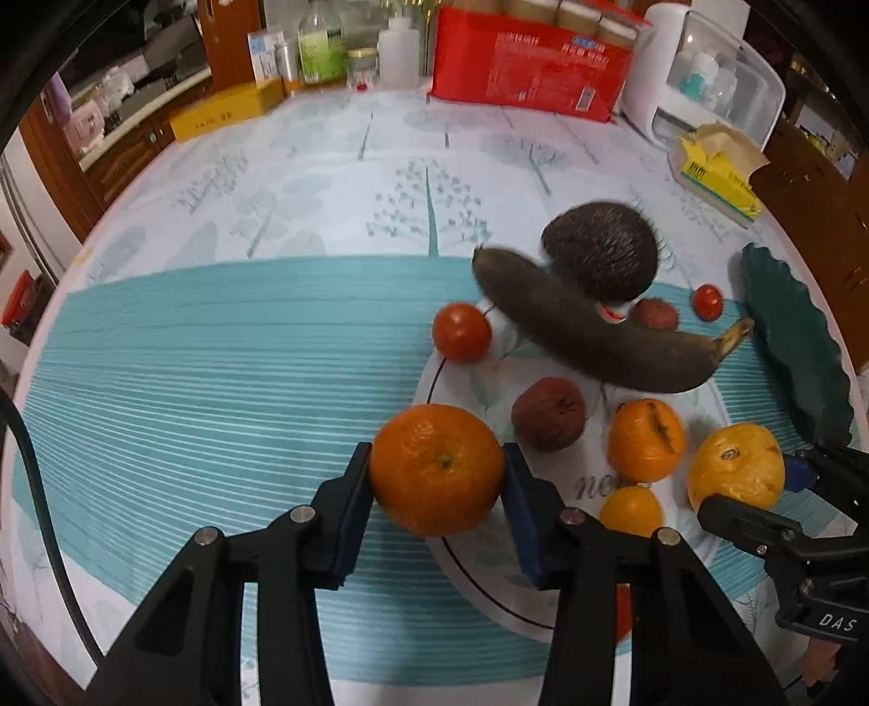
Sliding the camera sideways to centre the avocado, which way should it move, left or right? right
Reading the image from right to left, which do you come to first, the cherry tomato located at (460, 329) or the avocado? the avocado
Suppose the image is mirrored top-to-bottom; is the avocado then positioned lower in it than the orange located at (435, 464)? yes
Does the orange located at (435, 464) miss out on being the more distant of it and the avocado from the lens? yes
If a sensor reports each object's distance from the lens in meters, which reading would be higher, the orange located at (435, 464) or the avocado? the avocado
